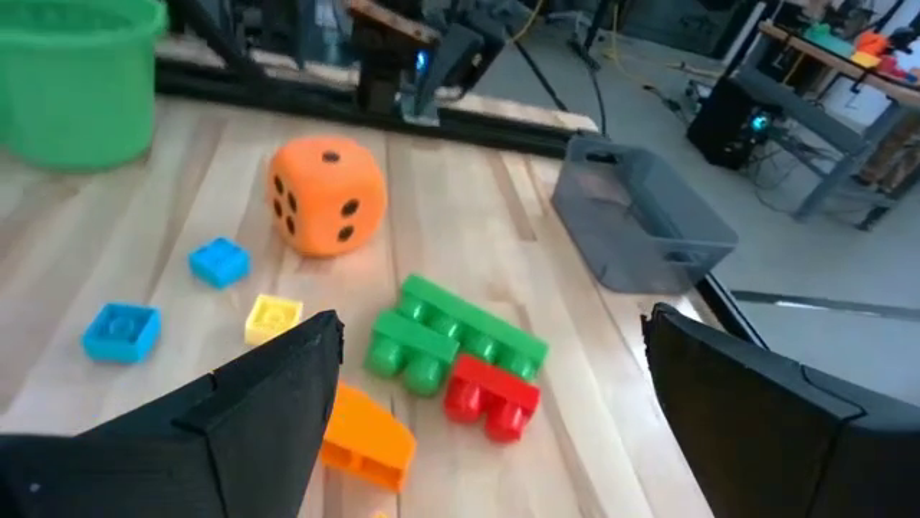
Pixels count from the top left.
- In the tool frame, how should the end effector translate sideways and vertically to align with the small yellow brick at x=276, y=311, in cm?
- Left 14.1 cm; down 10.1 cm
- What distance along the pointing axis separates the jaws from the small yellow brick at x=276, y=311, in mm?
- 205 mm
